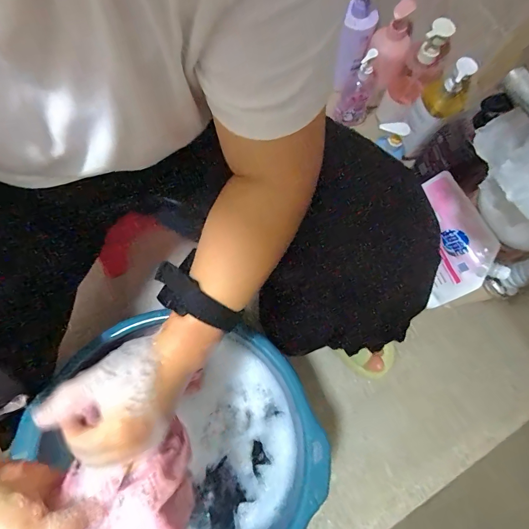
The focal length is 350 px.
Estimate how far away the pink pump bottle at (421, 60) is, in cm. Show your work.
Edges: (449, 18), (399, 104)
Actual span ≈ 20.5 cm
Apparent span = √((449 − 399)² + (104 − 18)²) = 99 px
Distance from the camera = focal length × actual span / apparent span = 350 × 20.5 / 99 = 72.5 cm
